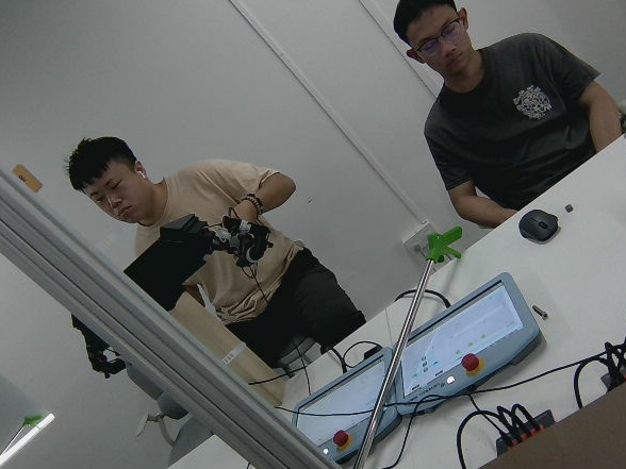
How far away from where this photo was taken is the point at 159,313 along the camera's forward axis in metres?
0.527

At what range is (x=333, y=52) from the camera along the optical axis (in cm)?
222.3

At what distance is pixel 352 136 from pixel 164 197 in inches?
42.18

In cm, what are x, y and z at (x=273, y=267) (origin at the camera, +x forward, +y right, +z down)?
(165.8, -13.4, 11.1)

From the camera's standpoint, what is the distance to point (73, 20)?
7.246 feet

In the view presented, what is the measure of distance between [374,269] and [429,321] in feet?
5.056

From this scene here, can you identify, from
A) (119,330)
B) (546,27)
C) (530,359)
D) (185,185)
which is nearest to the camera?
(119,330)

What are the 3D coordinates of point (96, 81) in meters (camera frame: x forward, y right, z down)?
(2.297, -1.005, -0.712)

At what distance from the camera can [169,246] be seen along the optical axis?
3.876 ft

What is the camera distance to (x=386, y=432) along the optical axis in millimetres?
925

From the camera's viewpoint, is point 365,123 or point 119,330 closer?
point 119,330

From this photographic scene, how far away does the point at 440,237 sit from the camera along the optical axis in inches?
45.79

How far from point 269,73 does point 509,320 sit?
1.732 metres

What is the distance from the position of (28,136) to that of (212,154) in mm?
901

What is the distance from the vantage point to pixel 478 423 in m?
0.793

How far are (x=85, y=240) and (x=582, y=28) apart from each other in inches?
92.88

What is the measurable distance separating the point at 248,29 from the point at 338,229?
1.029 meters

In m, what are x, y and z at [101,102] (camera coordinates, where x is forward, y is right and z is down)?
(2.332, -0.995, -0.622)

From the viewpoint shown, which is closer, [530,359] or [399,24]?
[530,359]

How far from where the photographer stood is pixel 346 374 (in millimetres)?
1124

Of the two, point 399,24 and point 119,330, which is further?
point 399,24

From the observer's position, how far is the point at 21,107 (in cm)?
235.7

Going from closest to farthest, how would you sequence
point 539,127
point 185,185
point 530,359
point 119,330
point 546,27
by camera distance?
point 119,330, point 530,359, point 539,127, point 185,185, point 546,27
